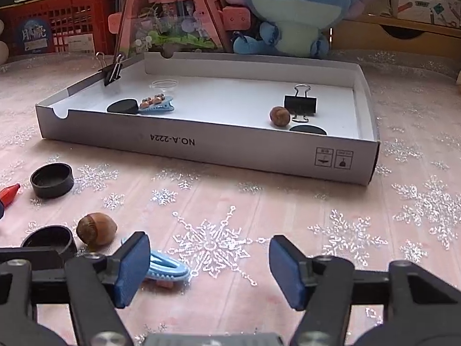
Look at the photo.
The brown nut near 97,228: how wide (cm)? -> 2.1
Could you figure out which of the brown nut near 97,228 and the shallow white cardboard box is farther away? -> shallow white cardboard box
